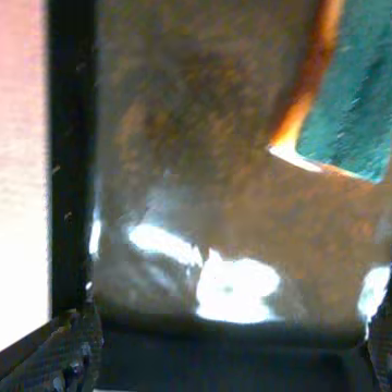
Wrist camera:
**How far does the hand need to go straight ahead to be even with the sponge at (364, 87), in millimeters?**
89 millimeters

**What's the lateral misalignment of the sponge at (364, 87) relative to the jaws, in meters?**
0.057 meters right

